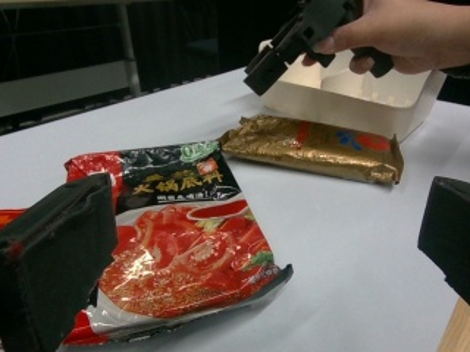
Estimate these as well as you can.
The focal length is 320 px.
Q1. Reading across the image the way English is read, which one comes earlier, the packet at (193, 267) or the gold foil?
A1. The packet.

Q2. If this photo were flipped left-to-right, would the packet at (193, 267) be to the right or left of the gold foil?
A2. Right.

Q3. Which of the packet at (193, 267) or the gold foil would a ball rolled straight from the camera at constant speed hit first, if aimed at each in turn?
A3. The packet.

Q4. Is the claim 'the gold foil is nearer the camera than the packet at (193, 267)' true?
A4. No.

